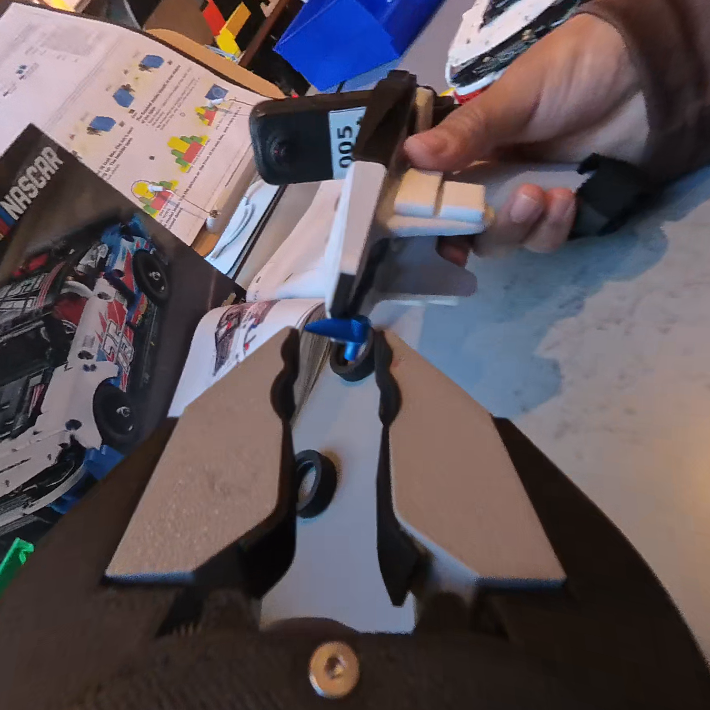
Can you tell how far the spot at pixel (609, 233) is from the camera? I'd say 23.1 centimetres.
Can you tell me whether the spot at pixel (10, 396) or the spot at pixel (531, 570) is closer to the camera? Pretty sure it's the spot at pixel (531, 570).
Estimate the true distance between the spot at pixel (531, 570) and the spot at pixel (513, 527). Somewhere around 0.8 centimetres.
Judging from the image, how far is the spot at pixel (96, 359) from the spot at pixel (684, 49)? 47.9 centimetres or so.
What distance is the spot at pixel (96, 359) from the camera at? Around 42.2 centimetres.
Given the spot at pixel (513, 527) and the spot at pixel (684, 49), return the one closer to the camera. Closer: the spot at pixel (513, 527)
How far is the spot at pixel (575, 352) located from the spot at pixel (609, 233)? I get 7.1 centimetres.
